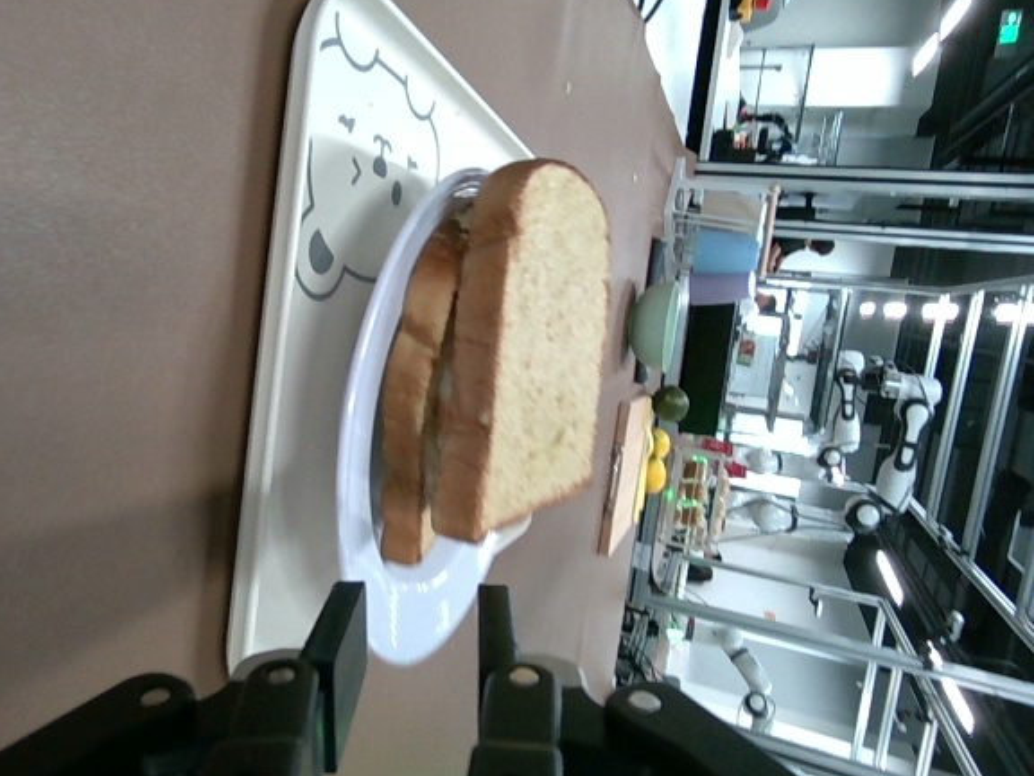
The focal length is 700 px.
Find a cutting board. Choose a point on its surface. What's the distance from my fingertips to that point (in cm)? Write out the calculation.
Where the fingertips would meet: pixel (421, 648), depth: about 16.4 cm
Cutting board: pixel (629, 449), depth: about 110.5 cm
Forward = object depth - fingertip depth = 110.5 - 16.4 = 94.1 cm
Right of the fingertips: about 27.0 cm
Down from the fingertips: about 4.1 cm
Straight-line distance = sqrt(forward^2 + right^2 + down^2) = sqrt(94.1^2 + 27.0^2 + 4.1^2) = 98.0 cm
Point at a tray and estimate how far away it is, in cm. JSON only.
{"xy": [381, 117], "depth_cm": 28.3}
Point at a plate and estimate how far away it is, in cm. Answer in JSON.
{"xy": [417, 602], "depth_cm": 31.4}
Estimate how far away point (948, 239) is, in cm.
175.1
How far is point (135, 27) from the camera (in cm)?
17.3
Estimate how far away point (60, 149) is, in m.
0.159
